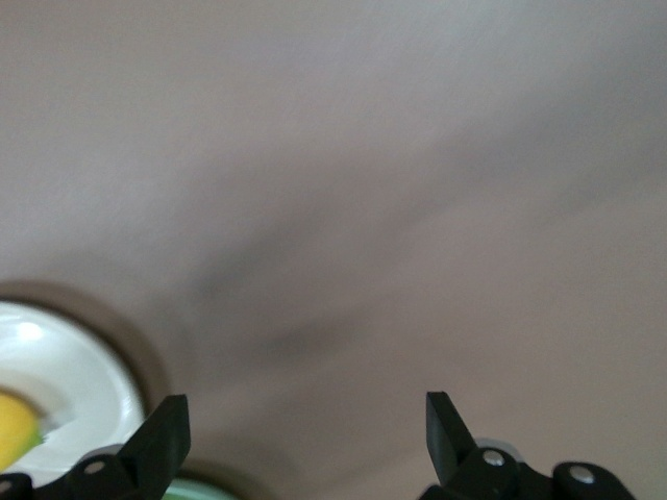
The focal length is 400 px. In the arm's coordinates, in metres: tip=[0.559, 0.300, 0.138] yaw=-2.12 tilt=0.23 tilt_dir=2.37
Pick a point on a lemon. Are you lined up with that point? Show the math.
Lemon: pixel (19, 424)
Going straight down, the gripper lands at: (328, 270)
Gap right in the picture ~ -0.236 m
Gap up in the picture ~ -0.113 m
Picture right, in the arm's axes = (cos(yaw), sin(yaw)) = (cos(-2.12), sin(-2.12)) = (-0.522, -0.853)
Picture up, in the arm's axes = (-sin(yaw), cos(yaw)) = (0.853, -0.522)
Move = gap right * picture right + gap up * picture up = -0.236 * (-0.522, -0.853) + (-0.113) * (0.853, -0.522) = (0.027, 0.260) m
Target = tip + move = (0.559, 0.300) + (0.027, 0.260) = (0.586, 0.560) m
Distance to move = sqrt(0.027**2 + 0.260**2) = 0.261 m
Lined up (within 0.02 m)? 0.261 >= 0.02, so no
